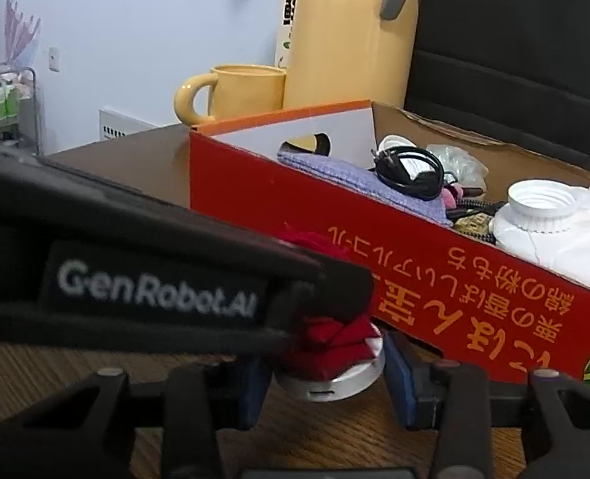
Of the spot at pixel (114, 231) and the spot at pixel (539, 21), which has the smaller depth? Tell me briefly.
The spot at pixel (114, 231) is in front.
For this image, determine the depth of the spot at pixel (169, 267). Give it in cm. Tell me briefly.
6.2cm or so.
Of the two, the spot at pixel (112, 22) and the spot at pixel (31, 47), which one is farther back? Tell me briefly.
The spot at pixel (31, 47) is further away.
I'd like the distance from the camera to the spot at pixel (567, 261). Give it in cm. Tell me briefly.
Estimated at 18.9cm.
depth of the spot at pixel (531, 114)
Give it in cm. Tell me briefly.
Maybe 46.3cm.
What's the spatial distance between the spot at pixel (31, 47) and the spot at pixel (112, 22) in cm? Tell me briefly.
approx 66.1cm
